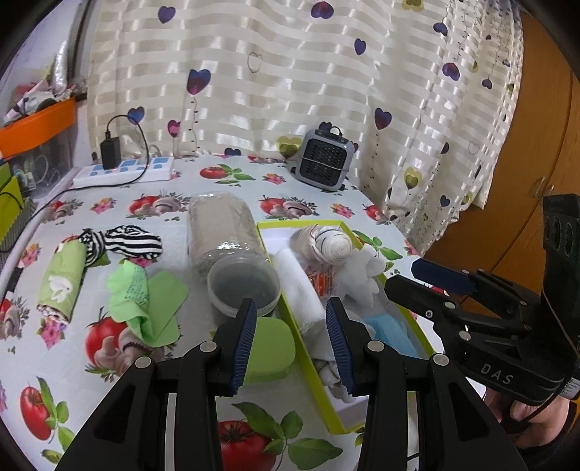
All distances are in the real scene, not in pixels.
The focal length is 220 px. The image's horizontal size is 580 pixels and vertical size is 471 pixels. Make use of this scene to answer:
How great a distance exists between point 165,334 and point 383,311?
275 millimetres

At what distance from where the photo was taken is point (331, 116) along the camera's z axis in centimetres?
53.8

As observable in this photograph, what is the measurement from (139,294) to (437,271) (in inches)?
11.88

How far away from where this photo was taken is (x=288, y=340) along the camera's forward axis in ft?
0.552

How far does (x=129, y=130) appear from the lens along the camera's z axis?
393 millimetres

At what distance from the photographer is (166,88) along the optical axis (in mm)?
363

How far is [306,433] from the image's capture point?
0.507 ft

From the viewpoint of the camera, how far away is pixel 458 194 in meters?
0.692

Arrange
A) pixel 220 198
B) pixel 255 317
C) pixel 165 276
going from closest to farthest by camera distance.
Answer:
pixel 255 317 < pixel 165 276 < pixel 220 198

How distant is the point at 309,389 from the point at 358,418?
0.205 feet

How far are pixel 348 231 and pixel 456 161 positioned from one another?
0.703m

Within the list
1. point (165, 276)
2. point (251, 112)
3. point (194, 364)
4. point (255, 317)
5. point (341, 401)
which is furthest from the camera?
point (251, 112)

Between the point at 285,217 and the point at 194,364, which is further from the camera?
the point at 285,217

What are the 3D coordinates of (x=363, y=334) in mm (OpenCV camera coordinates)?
(31, 37, 86)

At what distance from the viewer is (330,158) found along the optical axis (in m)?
0.470

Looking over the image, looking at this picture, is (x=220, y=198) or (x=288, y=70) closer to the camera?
(x=220, y=198)

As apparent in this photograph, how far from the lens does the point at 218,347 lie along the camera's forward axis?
0.076 m

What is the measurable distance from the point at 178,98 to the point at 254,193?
31.1 cm

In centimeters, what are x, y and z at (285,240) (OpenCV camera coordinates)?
(-0.6, -0.9, 34.3)

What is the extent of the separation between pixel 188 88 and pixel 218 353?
1.774ft

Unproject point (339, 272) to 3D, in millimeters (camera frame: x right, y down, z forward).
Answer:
(63, 33, 271)

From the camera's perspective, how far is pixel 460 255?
804mm

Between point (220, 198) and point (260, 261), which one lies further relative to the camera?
point (220, 198)
